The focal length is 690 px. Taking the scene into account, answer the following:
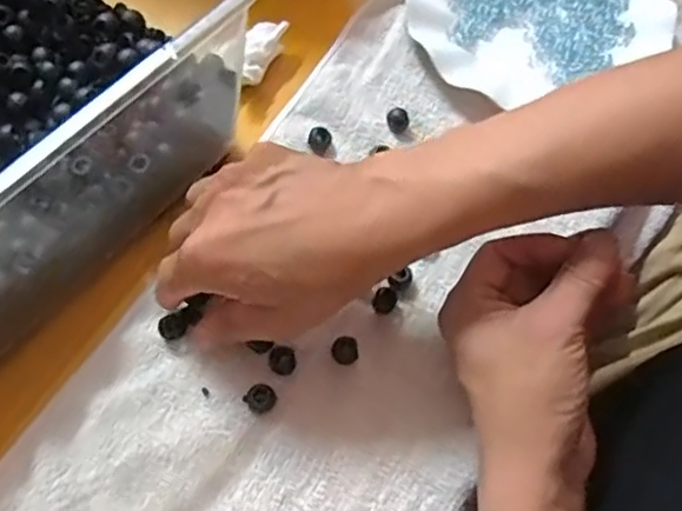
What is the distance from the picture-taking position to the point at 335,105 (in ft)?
1.532

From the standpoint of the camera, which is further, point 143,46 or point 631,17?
point 631,17

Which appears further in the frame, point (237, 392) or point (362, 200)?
point (237, 392)

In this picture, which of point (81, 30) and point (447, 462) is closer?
point (447, 462)

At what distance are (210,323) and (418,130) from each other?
196 mm

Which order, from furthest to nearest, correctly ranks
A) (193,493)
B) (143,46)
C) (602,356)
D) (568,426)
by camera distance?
(602,356) > (143,46) > (193,493) > (568,426)

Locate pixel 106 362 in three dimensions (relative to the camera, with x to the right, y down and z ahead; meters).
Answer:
(-0.132, 0.060, 0.384)

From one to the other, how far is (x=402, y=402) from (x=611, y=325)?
0.603ft

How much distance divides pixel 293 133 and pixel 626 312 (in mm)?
258

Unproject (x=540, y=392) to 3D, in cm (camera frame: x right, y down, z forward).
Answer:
(8.8, 6.1, 30.6)

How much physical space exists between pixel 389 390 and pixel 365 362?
0.020 metres

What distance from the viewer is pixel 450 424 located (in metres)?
0.377

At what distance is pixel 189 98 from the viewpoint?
1.467ft

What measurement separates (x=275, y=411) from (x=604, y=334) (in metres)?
0.243

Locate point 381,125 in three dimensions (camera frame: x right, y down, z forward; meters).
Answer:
(0.027, -0.087, 0.462)

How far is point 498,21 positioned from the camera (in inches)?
19.44

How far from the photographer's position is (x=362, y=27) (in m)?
0.505

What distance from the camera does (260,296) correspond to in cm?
33.0

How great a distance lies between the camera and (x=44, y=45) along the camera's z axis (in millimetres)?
429

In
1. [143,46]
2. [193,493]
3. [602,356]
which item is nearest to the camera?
[193,493]

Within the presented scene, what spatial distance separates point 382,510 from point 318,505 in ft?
0.108

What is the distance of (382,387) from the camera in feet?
1.252

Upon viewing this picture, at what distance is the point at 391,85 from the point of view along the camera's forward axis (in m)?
0.473
